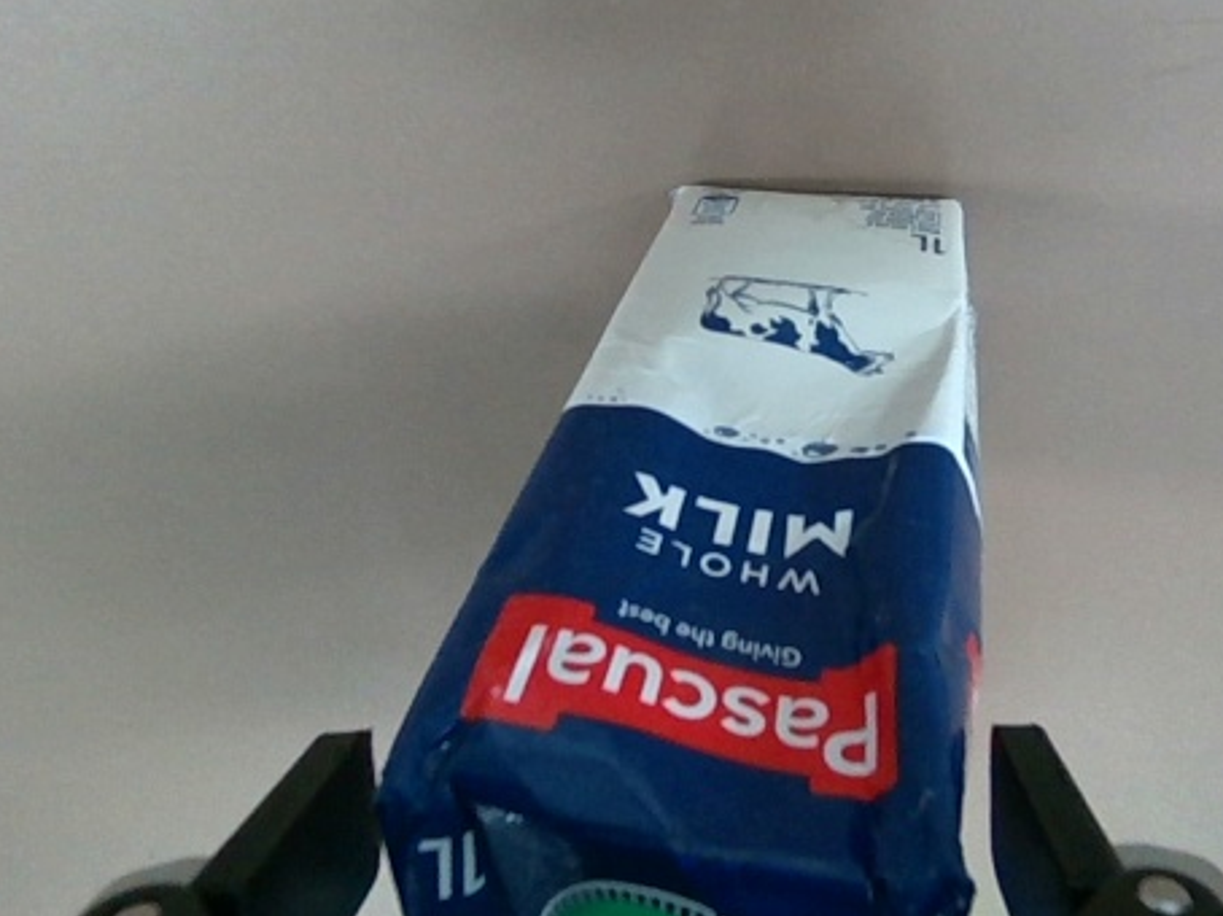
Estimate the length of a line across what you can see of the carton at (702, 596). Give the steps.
Real size ≈ 7.5 cm
Edge pixels: (467, 596), (979, 596)
Size in pixels = 979 - 467 = 512 px
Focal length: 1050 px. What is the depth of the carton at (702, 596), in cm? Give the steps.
Distance = focal length * real size / size in pixels = 1050 * 7.5 / 512 = 15.4 cm
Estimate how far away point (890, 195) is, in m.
0.269
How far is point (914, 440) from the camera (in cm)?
17.8
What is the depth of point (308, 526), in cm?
34.6
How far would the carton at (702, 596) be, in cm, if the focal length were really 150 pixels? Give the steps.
Distance = focal length * real size / size in pixels = 150 * 7.5 / 512 = 2.2 cm
